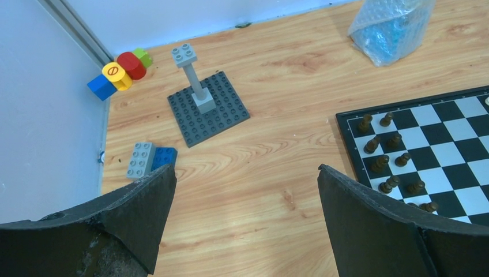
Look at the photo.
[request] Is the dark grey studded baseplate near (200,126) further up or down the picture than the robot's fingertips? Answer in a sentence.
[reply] The dark grey studded baseplate near (200,126) is further up in the picture.
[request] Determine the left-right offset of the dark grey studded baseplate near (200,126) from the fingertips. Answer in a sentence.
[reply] With respect to the gripper tips, the lateral displacement of the dark grey studded baseplate near (200,126) is 8.9 centimeters to the left.
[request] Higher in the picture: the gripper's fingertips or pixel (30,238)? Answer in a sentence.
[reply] In the picture, the gripper's fingertips appear higher than pixel (30,238).
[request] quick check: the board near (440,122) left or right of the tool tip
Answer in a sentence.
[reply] Horizontally, the board near (440,122) is offset from the gripper to the right.
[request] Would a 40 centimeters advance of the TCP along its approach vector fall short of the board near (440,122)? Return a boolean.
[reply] false
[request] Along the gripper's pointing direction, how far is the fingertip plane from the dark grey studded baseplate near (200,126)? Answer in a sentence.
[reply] The dark grey studded baseplate near (200,126) lies ahead of the gripper tips, along the gripper axis, by 23.3 centimeters.
